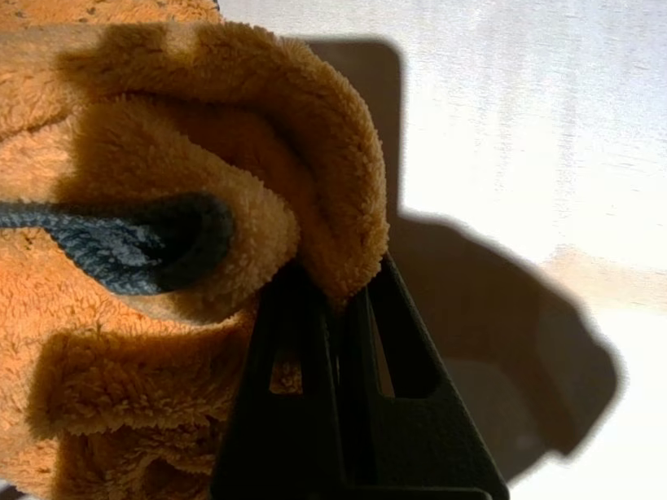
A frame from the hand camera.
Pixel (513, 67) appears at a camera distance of 14.2 centimeters.
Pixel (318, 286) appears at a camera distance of 11.0 centimeters.
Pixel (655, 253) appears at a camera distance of 15.2 centimeters.
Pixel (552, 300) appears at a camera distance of 15.3 centimeters.
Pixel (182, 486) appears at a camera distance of 12.1 centimeters.
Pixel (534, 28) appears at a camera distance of 14.1 centimeters.
